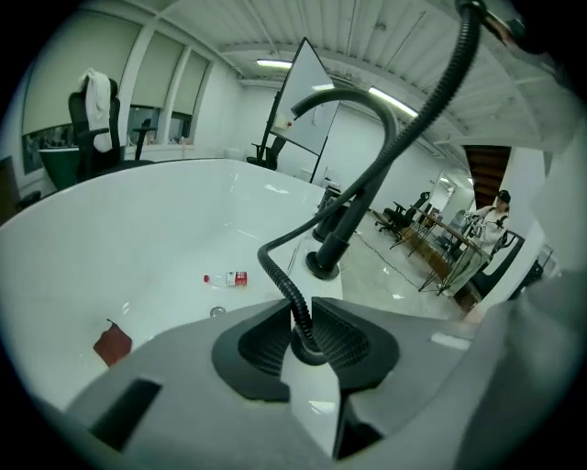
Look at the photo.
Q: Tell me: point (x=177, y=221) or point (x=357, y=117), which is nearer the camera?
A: Point (x=177, y=221)
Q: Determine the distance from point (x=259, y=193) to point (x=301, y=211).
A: 31.4cm
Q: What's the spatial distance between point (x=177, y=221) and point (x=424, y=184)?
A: 552.1cm
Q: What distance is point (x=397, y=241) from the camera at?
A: 240.4cm
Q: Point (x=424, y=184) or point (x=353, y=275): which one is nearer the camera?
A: Point (x=353, y=275)
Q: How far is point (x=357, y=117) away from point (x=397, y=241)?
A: 335.9cm
